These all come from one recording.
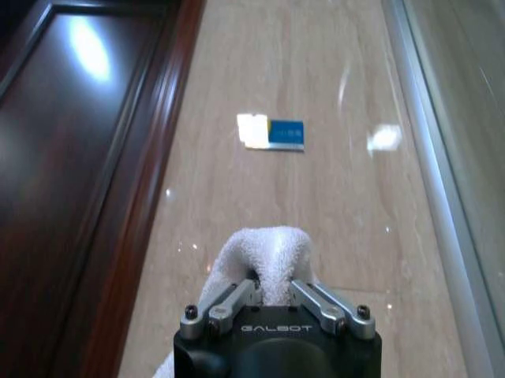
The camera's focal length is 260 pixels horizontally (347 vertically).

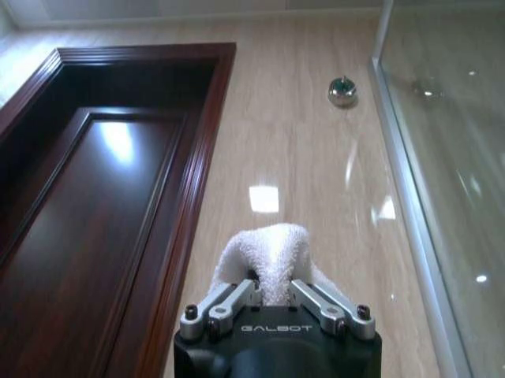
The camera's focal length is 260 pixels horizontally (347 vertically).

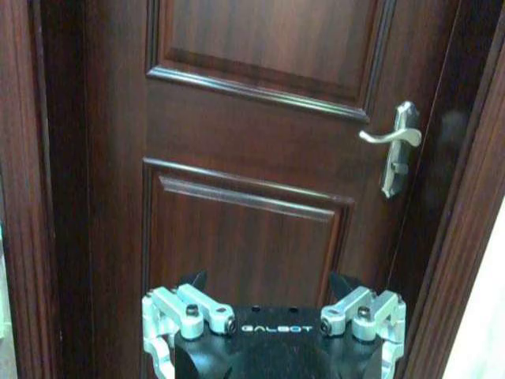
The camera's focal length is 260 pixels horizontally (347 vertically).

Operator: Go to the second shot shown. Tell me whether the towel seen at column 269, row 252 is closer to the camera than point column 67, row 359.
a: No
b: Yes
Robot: b: Yes
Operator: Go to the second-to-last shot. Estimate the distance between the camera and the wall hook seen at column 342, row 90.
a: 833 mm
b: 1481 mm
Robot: a: 833 mm
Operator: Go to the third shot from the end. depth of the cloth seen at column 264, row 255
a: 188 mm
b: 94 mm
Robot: a: 188 mm
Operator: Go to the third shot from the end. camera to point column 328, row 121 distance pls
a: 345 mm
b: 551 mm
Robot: b: 551 mm
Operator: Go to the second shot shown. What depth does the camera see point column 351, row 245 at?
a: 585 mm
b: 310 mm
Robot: a: 585 mm
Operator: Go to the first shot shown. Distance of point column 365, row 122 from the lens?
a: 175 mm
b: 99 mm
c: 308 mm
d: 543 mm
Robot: d: 543 mm
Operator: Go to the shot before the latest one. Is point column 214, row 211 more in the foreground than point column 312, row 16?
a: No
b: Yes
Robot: b: Yes
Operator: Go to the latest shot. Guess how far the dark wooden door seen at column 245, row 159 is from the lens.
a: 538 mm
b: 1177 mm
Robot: a: 538 mm
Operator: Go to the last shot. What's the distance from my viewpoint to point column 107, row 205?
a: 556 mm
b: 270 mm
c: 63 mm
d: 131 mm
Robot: a: 556 mm
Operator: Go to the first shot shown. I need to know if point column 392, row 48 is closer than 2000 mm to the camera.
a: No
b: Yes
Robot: b: Yes
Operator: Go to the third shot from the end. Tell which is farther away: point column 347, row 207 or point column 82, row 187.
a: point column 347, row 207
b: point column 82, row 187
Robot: b: point column 82, row 187
